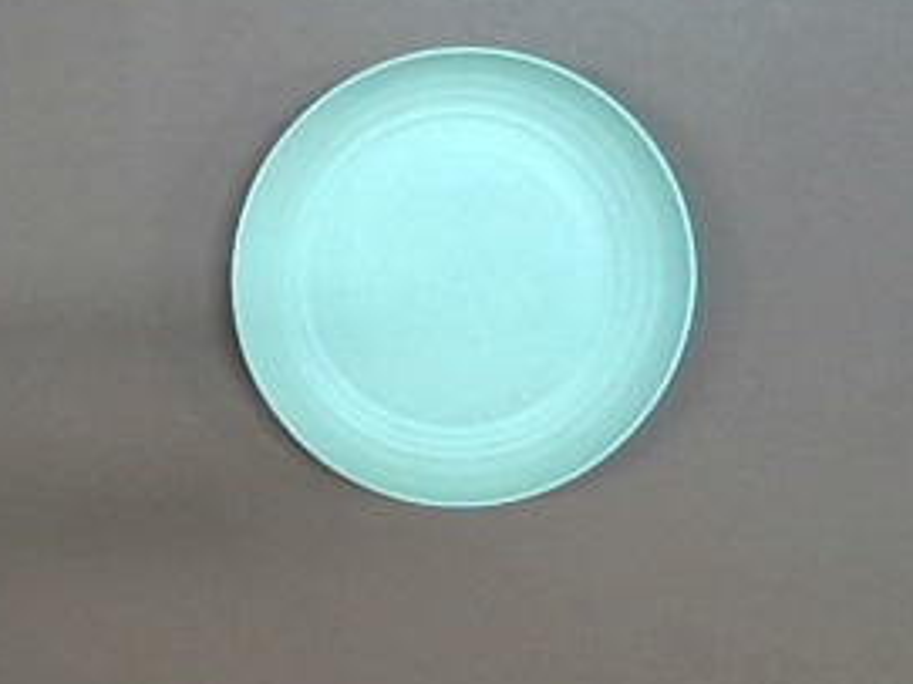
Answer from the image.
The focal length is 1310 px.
Input: Estimate the plate located at <463, 271>'s real width, not how big it looks in the image. Report lengths in m. Leave out the unit.
Output: 0.225
